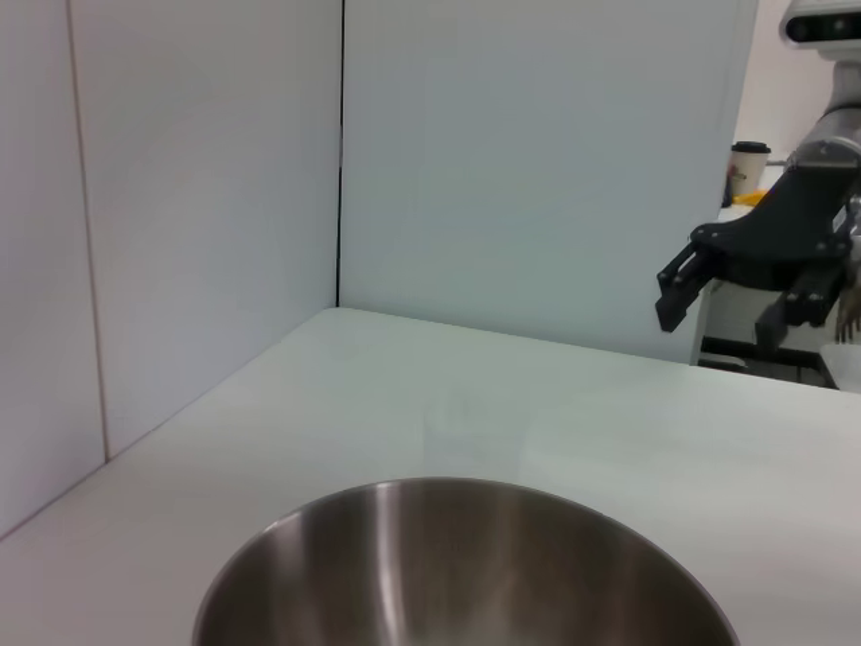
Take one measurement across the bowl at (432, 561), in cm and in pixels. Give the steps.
Physical size ≈ 20.2 cm
Edges: (229, 562), (674, 562)
Size in the image = 674 − 229 = 445 px
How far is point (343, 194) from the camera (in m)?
0.901
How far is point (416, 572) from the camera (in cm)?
42.1
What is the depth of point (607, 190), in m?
0.814
